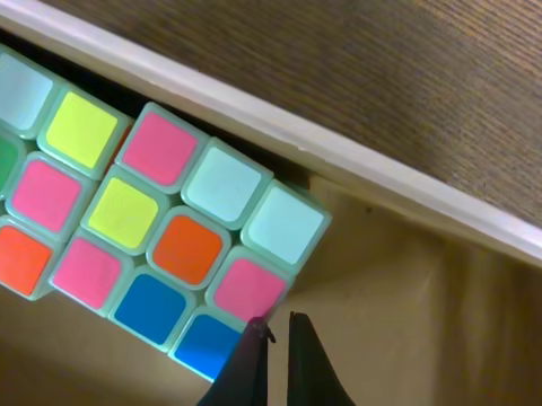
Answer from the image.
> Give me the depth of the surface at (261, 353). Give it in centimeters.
7.6 cm from the camera.
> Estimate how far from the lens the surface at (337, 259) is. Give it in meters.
Estimated at 0.151 m.
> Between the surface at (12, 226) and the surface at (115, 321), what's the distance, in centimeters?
Around 3.7 cm.
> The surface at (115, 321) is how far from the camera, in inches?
Approximately 3.9 in.
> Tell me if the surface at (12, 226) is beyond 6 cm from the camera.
Yes
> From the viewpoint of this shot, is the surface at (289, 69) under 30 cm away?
Yes
